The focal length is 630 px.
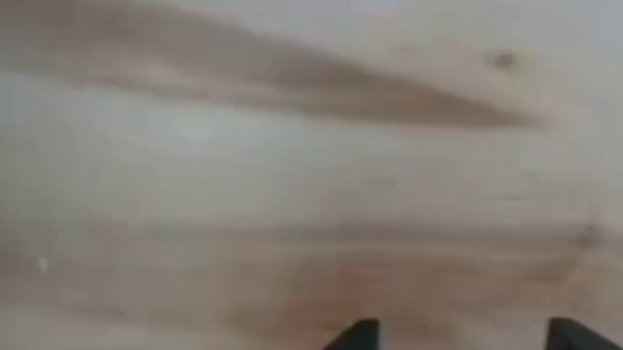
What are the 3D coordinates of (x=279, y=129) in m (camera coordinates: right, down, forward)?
(-0.005, -0.008, 0.118)

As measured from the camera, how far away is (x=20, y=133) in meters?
0.127

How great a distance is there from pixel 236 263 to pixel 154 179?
0.071 ft

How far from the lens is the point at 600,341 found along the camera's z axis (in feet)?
0.288

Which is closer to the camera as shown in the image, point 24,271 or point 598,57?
point 598,57

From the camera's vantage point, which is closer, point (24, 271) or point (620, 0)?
point (620, 0)

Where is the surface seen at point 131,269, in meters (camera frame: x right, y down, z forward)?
(-0.034, 0.019, 0.128)

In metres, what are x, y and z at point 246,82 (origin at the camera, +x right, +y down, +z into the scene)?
(-0.011, -0.016, 0.118)

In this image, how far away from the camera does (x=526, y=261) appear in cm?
11.3

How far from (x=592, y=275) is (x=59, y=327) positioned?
10.6 centimetres

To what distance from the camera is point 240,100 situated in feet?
0.390

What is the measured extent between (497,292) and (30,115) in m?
0.093

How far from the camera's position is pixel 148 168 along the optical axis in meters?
0.124

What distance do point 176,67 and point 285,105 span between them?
21mm

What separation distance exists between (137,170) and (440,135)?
2.24 inches

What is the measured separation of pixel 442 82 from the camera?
0.366ft

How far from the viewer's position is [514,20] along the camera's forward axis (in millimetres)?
108

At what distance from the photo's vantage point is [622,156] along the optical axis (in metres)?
0.107

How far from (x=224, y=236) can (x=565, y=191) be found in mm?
64

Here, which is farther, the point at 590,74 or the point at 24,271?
the point at 24,271

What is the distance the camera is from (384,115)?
0.114 meters
